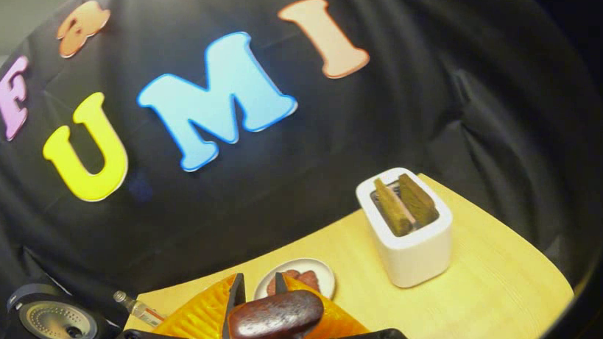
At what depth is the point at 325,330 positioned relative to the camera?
7.1cm

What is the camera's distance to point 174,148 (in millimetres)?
611

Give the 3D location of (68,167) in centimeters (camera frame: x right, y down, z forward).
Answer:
(-77.0, -2.0, 50.4)

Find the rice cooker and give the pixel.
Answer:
(54,327)

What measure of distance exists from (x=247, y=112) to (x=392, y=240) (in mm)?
522

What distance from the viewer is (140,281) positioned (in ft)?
2.270

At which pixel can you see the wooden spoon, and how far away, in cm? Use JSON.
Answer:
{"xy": [274, 321], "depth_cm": 5.9}

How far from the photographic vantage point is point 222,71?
1.932 ft

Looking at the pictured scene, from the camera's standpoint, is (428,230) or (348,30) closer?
(428,230)

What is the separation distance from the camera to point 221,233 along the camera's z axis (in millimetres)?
721

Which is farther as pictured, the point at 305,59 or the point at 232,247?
the point at 232,247

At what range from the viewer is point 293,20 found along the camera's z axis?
1.945ft

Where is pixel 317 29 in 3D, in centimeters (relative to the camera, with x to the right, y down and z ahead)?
(7.3, -49.2, 62.0)

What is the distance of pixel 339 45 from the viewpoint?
65.2 cm

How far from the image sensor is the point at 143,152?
0.587 metres

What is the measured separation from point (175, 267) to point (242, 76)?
2.553 ft

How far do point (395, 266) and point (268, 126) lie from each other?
1.708 ft

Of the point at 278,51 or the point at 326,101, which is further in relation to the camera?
the point at 326,101

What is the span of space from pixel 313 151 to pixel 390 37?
54.9 centimetres
